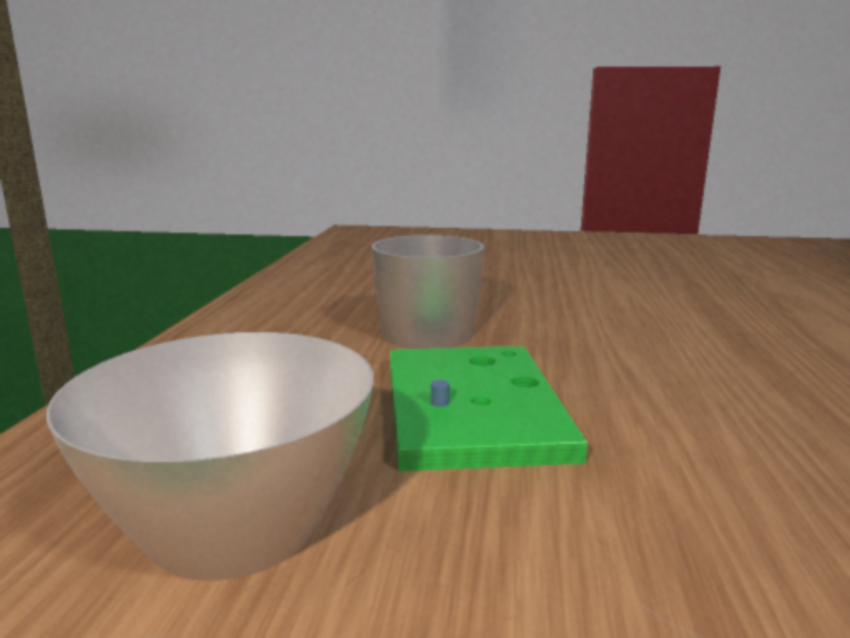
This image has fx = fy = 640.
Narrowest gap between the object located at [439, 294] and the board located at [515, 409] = 26mm
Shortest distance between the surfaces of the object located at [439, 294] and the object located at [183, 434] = 149mm
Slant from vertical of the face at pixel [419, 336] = 7°
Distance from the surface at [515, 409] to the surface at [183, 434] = 163mm
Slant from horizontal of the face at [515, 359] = 4°
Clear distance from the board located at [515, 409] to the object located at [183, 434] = 34mm
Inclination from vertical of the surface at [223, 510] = 20°
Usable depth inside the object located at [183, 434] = 60mm
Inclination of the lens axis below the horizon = 18°
